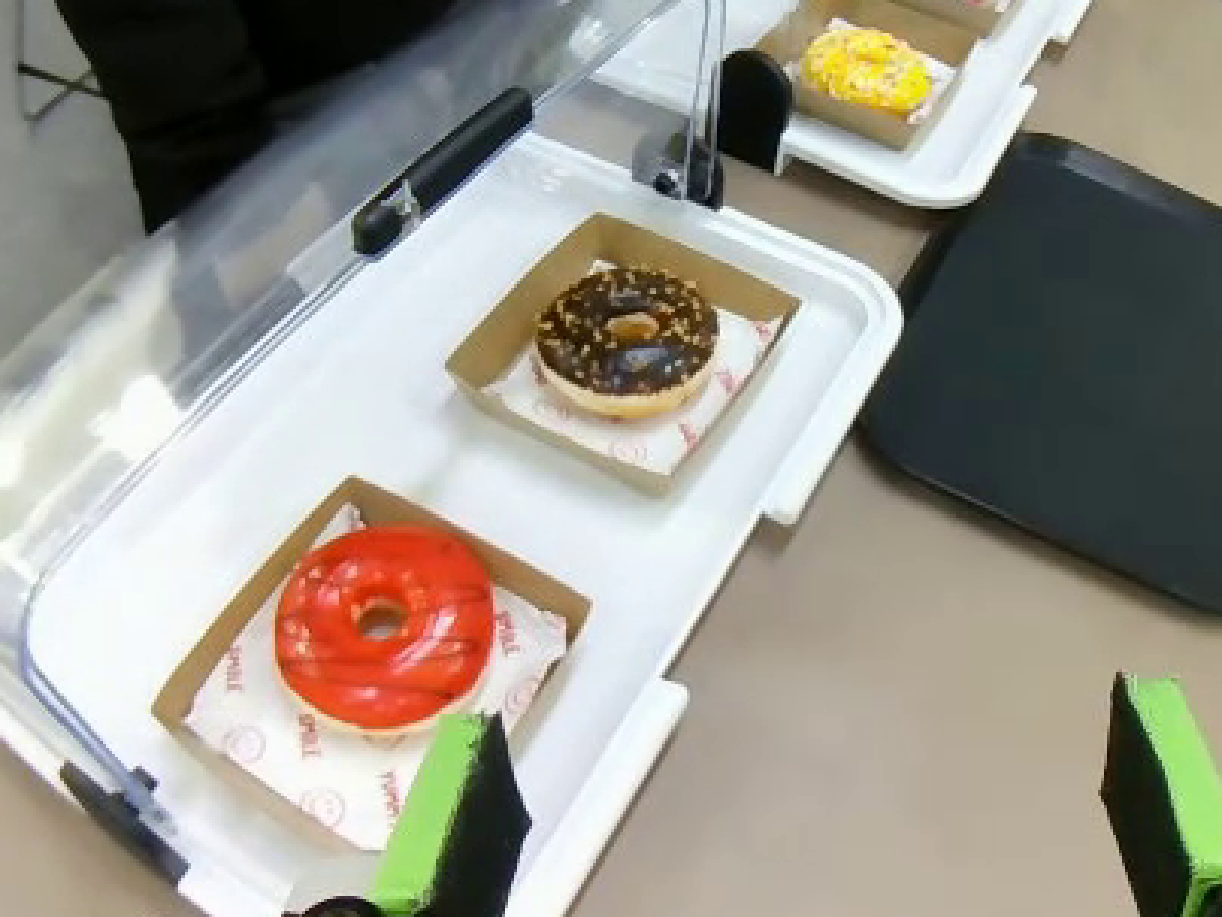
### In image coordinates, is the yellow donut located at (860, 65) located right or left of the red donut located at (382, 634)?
Right

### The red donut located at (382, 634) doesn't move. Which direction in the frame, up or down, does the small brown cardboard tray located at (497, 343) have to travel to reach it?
Down

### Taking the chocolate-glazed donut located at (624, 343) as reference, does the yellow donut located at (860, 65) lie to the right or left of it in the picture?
Right

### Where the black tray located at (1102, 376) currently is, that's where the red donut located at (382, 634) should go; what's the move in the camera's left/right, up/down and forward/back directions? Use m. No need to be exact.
Right: 0.35 m; up: 0.11 m; forward: 0.19 m

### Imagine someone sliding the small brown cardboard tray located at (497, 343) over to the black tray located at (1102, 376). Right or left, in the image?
Right

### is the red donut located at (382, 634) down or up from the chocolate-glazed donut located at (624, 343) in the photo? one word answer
Down

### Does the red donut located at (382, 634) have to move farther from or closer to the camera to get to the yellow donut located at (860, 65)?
Farther

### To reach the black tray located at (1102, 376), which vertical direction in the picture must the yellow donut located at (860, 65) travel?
Down

